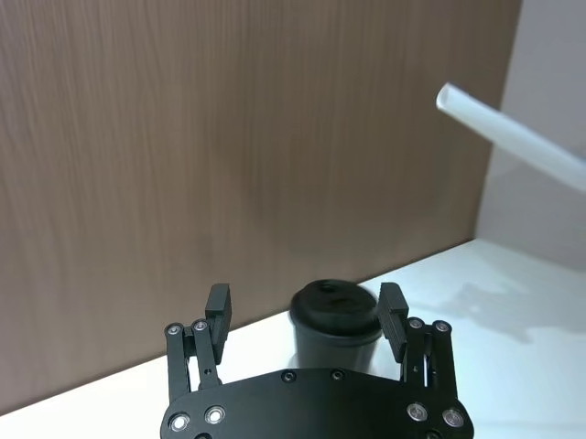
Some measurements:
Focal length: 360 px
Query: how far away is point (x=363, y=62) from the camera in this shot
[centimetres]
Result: 46.4cm
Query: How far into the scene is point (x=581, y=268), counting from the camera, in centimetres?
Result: 66.4cm
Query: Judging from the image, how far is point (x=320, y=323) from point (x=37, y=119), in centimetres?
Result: 28.4cm
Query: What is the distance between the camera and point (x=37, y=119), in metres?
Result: 0.283m
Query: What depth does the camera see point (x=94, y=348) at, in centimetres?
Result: 36.3cm
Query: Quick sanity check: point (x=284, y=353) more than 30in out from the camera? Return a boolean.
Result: false
